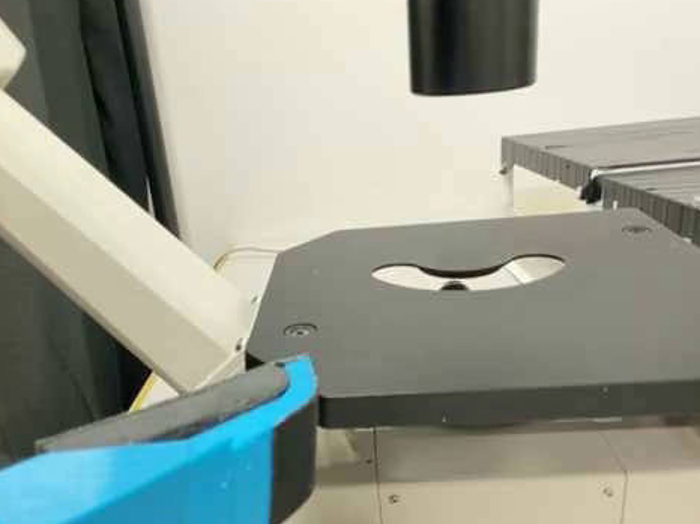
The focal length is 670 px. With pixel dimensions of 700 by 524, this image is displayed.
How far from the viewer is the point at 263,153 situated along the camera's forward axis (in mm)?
1013

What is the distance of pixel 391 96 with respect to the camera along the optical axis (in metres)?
0.988

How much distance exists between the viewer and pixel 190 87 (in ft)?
3.243

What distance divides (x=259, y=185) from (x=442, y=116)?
28.9cm

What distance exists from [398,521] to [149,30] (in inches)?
35.23

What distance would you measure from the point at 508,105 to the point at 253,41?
1.232ft

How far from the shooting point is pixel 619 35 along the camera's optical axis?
37.92 inches

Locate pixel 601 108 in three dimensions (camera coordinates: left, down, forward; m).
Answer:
(-0.356, -0.217, 0.992)

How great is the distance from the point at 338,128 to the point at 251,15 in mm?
197

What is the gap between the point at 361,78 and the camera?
3.219 ft

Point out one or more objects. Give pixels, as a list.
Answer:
- black condenser tube (472, 5)
- black microscope stage (502, 350)

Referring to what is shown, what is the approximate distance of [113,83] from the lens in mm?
989

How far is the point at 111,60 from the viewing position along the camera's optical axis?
979mm

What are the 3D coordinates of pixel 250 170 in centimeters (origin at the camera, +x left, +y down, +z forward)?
(15.1, -13.8, 102.0)

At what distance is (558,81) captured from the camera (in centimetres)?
98.3
